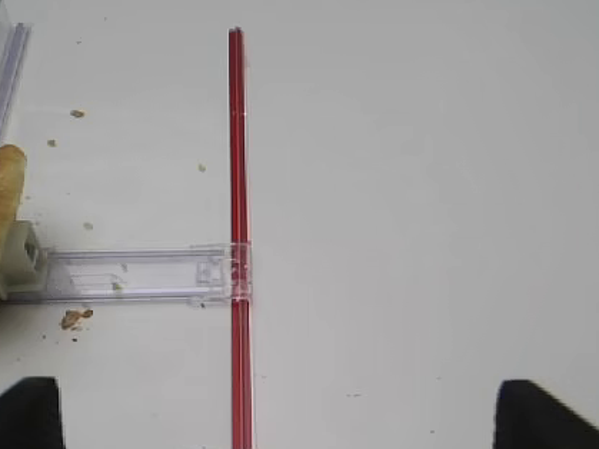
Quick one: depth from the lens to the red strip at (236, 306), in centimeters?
approximately 39.5cm
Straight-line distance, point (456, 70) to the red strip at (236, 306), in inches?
approximately 10.5in
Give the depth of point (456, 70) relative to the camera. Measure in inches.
approximately 21.2in
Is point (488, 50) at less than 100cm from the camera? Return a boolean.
true
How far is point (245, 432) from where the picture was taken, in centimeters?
approximately 35.0cm
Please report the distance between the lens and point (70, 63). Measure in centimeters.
approximately 51.8cm
